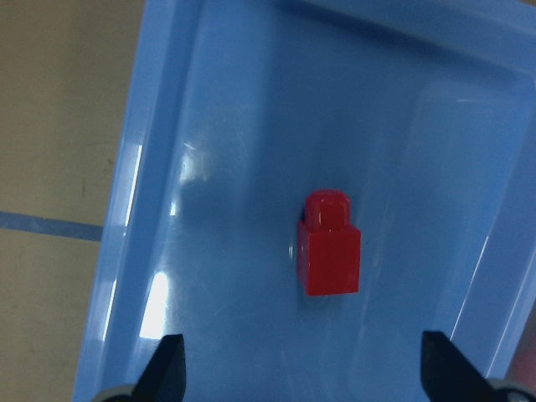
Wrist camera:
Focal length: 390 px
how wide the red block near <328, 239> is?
3.3 cm

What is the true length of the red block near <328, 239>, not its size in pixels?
5.7 cm

